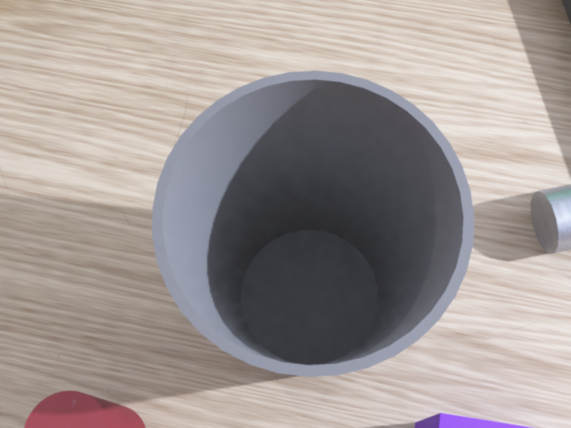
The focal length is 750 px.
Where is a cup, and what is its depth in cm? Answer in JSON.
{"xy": [312, 223], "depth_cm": 31.4}
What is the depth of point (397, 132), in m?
0.230
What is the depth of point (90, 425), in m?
0.241
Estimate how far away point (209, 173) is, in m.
0.239
